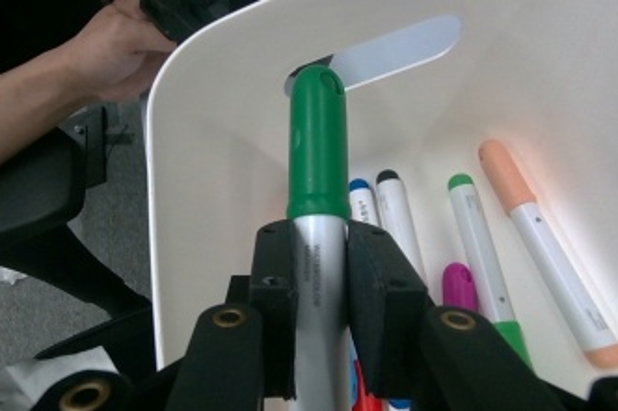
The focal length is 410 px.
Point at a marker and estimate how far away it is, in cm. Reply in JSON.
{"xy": [596, 339], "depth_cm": 19.2}
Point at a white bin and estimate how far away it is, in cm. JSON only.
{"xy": [551, 79], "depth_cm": 19.0}
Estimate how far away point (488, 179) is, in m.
0.239
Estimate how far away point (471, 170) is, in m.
0.245
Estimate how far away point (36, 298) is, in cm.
113.6
